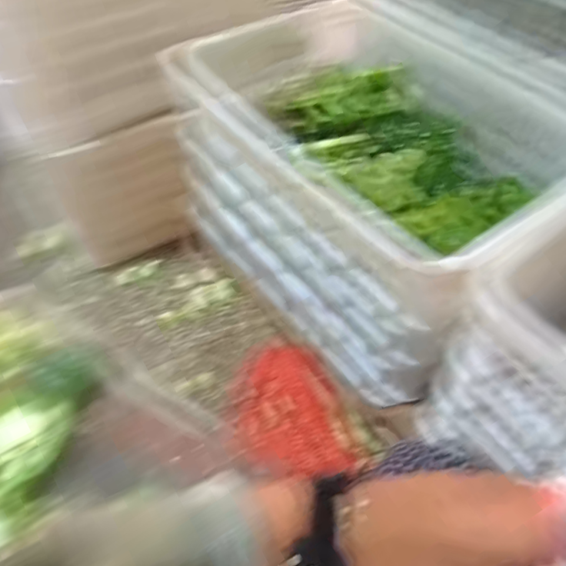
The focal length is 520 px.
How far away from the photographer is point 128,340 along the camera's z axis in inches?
37.03

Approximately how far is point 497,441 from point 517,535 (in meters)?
0.30

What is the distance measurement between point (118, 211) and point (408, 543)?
0.78m

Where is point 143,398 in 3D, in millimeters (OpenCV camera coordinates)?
(-141, 118, 535)

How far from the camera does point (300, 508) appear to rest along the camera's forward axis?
256 mm

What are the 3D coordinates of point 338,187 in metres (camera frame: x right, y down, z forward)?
(0.061, -0.104, 0.553)

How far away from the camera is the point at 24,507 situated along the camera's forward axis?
1.424 feet

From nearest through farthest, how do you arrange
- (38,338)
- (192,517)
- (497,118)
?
(192,517) < (38,338) < (497,118)

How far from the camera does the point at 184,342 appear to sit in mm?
917

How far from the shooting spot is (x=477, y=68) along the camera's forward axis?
0.74m

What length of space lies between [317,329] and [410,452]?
1.235 feet

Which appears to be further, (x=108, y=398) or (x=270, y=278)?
(x=270, y=278)

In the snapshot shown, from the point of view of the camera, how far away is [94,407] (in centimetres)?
51.8

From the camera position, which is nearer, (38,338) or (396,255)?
(396,255)

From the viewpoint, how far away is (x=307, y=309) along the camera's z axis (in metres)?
0.75

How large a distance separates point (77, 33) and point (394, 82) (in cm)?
51.1

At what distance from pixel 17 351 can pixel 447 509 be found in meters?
0.49

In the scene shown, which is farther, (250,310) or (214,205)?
(250,310)

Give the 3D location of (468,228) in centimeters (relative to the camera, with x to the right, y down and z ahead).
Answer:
(24.1, -7.1, 65.6)

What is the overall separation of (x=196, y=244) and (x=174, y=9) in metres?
0.42

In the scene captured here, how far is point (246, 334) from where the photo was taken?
96.3 cm

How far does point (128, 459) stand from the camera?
1.558ft

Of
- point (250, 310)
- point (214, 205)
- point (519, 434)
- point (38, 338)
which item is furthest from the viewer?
point (250, 310)
